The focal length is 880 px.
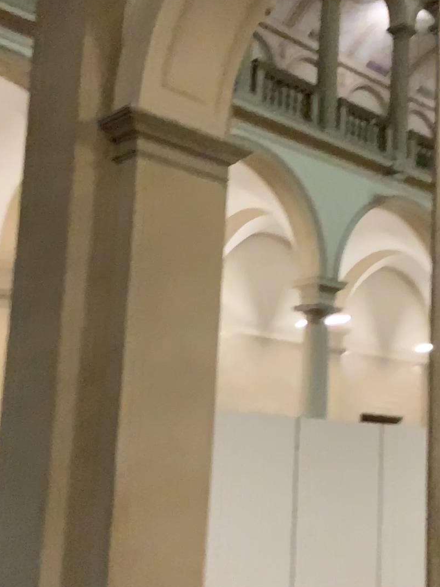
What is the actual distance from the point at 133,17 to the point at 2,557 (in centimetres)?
260

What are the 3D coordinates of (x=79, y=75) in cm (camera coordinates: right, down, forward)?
(-68, -106, 436)

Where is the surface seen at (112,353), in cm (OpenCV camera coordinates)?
(-50, 28, 415)

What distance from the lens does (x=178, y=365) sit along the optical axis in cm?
424

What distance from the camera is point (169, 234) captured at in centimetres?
433

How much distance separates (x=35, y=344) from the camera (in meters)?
4.16

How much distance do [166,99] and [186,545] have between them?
216 cm

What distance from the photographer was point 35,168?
177 inches

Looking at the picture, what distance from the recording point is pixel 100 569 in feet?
12.9

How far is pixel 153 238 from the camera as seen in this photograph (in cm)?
428

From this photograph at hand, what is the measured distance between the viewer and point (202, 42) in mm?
4414

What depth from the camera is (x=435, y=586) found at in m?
2.28

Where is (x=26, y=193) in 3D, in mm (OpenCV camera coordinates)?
(-967, -500, 4500)

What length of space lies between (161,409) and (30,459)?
636mm

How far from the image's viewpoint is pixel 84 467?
4.06m
